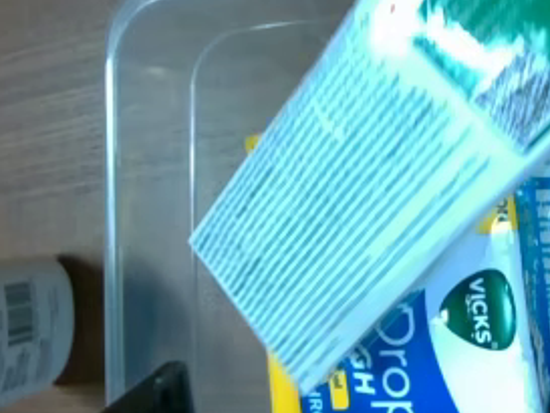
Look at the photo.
Looking at this photo, what's the depth of point (17, 256) (millimetres)? Leave out the unit. 339
I'm trying to tell which is farther from the camera, point (97, 224) or point (514, 331). point (97, 224)
nearer the camera? point (23, 301) or point (142, 389) point (142, 389)
Does point (532, 204) fall at a range of less than 300 mm from the camera? Answer yes or no. yes
Given 800 mm, is point (9, 39) nearer the camera than that? Answer yes or no. yes
What distance is there between point (532, 204) and point (17, 256) (millimetres)? Leave out the unit. 267
